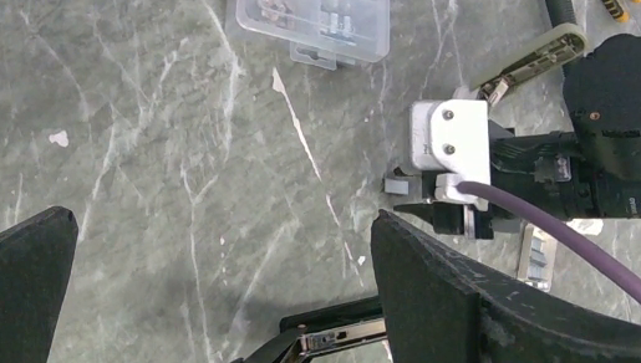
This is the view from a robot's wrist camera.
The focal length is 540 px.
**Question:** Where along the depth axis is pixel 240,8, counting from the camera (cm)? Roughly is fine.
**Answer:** 38 cm

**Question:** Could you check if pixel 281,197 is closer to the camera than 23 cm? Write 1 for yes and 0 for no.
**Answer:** 0

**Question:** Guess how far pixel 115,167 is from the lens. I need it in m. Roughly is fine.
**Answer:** 0.36 m

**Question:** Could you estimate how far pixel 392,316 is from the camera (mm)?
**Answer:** 132 mm

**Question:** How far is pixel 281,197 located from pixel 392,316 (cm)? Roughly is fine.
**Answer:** 30 cm

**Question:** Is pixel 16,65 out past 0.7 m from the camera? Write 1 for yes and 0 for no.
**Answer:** 0

